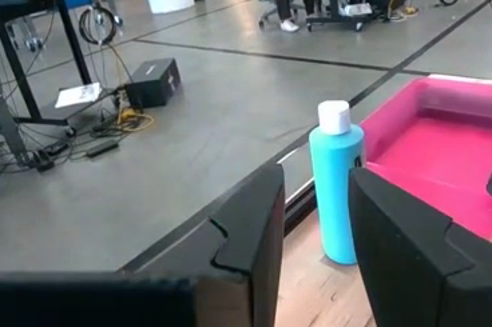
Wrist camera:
### Could you tell me how far to the left or right the blue bottle @ (x=336, y=139) is from the fingers (centimetres)?
4.1 centimetres to the right

### tcp to the blue bottle @ (x=336, y=139) along the approach axis, how far
Report lengths in centimetres.
25.1 centimetres

